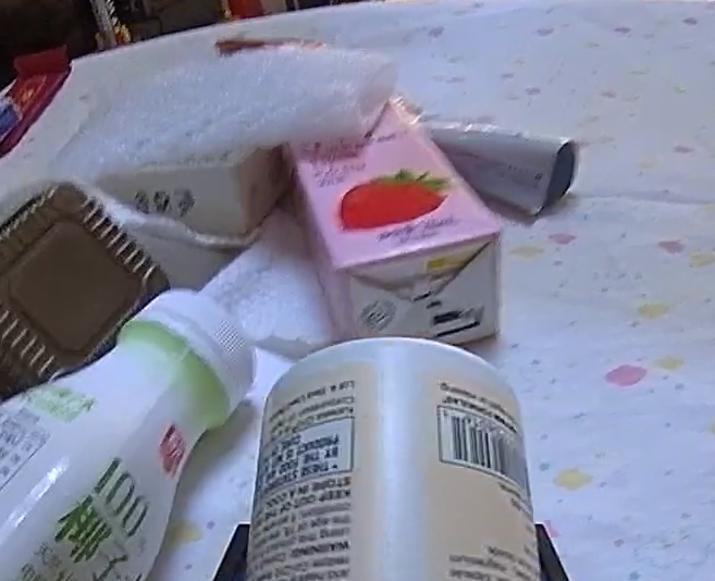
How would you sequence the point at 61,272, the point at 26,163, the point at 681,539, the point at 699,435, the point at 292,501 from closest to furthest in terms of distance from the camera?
the point at 292,501, the point at 681,539, the point at 699,435, the point at 61,272, the point at 26,163

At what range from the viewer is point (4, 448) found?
13.6 centimetres

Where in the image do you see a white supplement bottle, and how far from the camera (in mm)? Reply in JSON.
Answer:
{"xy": [394, 538], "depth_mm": 82}

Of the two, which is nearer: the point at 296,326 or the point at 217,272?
the point at 296,326

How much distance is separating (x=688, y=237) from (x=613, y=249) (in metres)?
0.032

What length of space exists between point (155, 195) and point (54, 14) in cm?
203.5

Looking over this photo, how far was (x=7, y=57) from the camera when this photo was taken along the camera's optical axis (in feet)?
5.731

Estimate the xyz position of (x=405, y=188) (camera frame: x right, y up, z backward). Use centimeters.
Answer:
(1.5, 3.2, -20.8)

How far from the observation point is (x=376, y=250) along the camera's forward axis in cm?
18.4

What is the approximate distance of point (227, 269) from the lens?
0.253m

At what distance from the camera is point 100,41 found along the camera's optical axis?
6.380ft

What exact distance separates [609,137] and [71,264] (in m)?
0.238

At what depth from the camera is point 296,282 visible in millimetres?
246

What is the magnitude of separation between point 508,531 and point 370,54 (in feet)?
0.705

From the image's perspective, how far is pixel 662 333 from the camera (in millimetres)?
195

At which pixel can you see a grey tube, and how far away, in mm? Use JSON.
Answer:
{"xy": [503, 157], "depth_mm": 251}

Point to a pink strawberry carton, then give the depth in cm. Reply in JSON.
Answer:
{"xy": [405, 222], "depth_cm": 19.1}

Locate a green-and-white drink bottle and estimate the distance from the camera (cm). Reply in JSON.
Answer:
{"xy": [25, 505], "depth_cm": 12.5}

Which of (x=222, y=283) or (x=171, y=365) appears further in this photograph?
(x=222, y=283)

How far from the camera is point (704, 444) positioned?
16.0 cm

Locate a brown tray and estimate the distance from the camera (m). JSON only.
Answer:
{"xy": [46, 298], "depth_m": 0.190}

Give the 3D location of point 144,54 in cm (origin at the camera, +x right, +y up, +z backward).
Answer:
(-17.1, 19.3, -50.0)
